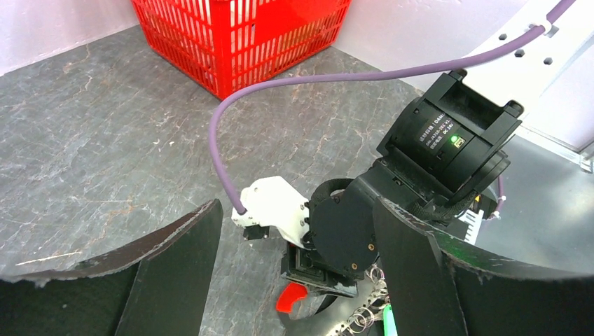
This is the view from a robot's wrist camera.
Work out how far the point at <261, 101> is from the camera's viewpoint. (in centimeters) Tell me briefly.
Somewhere near 62.3 cm.

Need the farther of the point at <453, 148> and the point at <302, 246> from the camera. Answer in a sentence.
The point at <302, 246> is more distant.

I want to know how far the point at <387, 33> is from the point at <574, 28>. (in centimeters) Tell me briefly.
Best guess: 60.8 cm.

